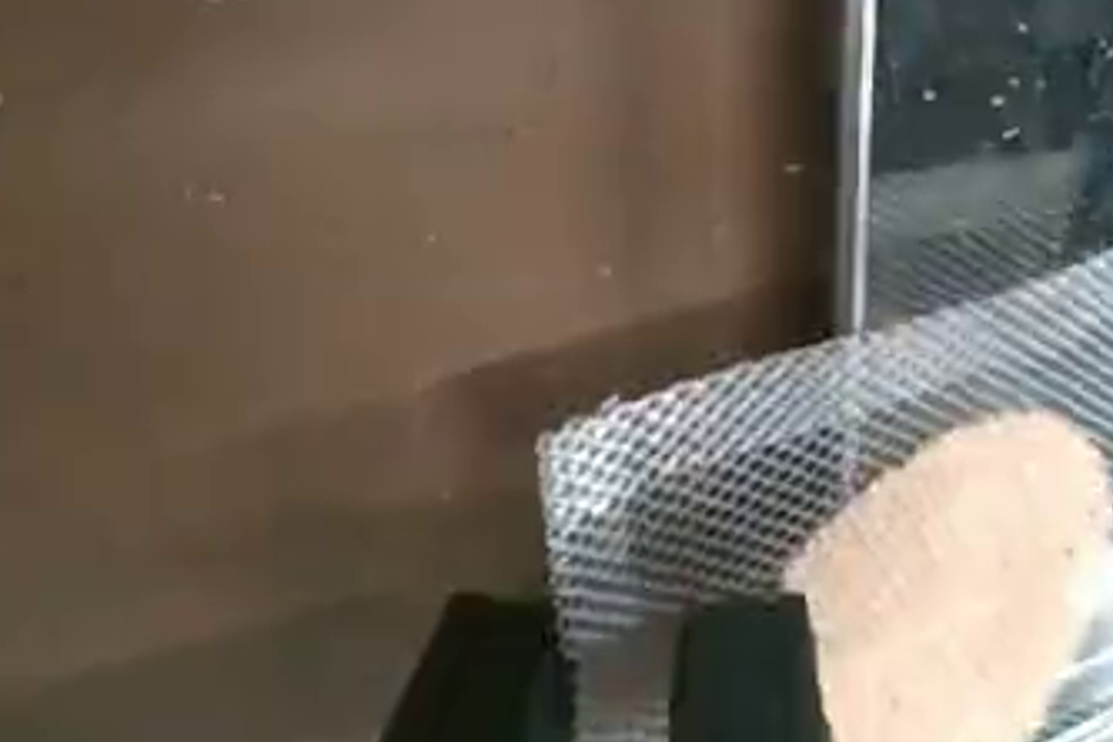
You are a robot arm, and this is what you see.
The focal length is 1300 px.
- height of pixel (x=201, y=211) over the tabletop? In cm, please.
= 0.0
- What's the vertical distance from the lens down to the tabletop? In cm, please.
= 14.1
